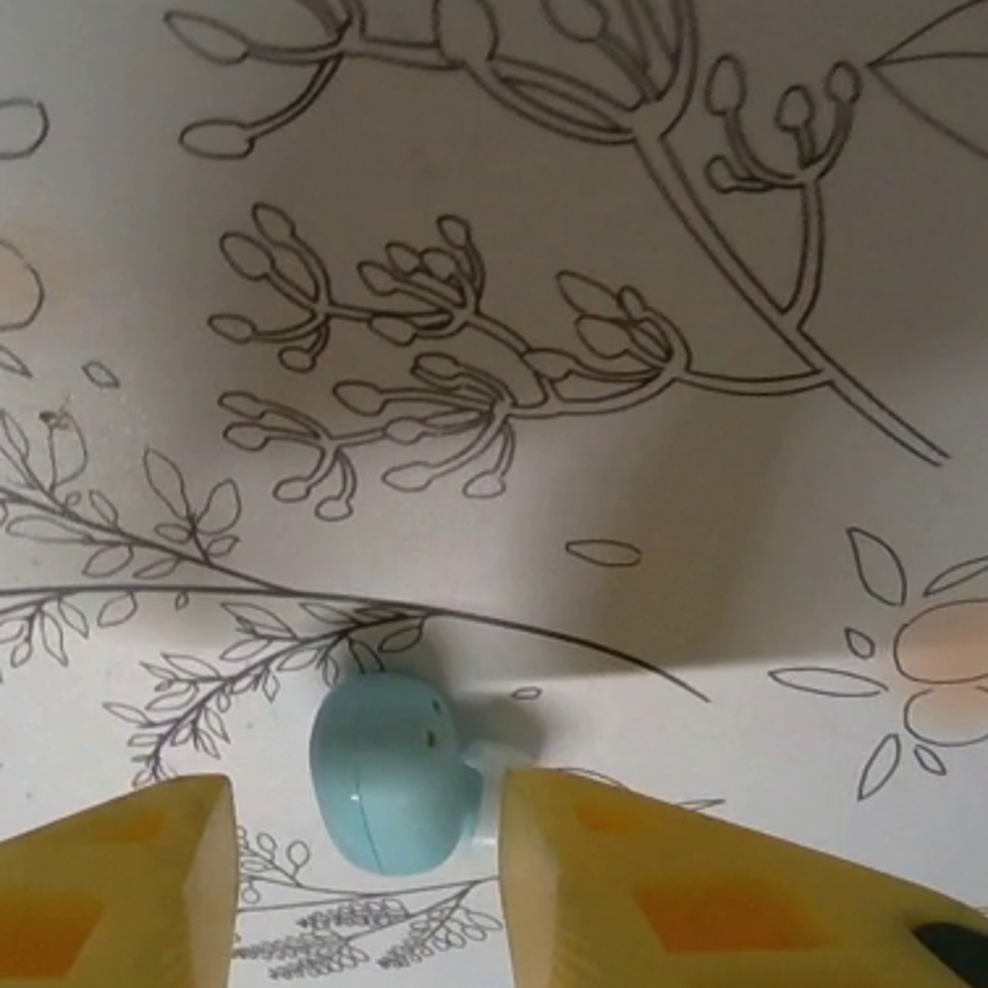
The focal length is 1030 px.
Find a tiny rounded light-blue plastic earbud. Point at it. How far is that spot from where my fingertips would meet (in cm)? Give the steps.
Where the fingertips would meet: at (369, 818), depth ≈ 9.3 cm
Tiny rounded light-blue plastic earbud: at (389, 771), depth ≈ 9.5 cm
Ahead = object depth - fingertip depth = 9.5 - 9.3 = 0.2 cm
Right of the fingertips ≈ 0.2 cm
Down from the fingertips ≈ -0.4 cm
Distance = √(ahead² + right² + down²) = √(0.2² + 0.2² + (-0.4)²) = 0.5 cm
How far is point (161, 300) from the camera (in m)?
0.084
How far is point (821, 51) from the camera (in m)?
0.069
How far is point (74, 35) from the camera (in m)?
0.074
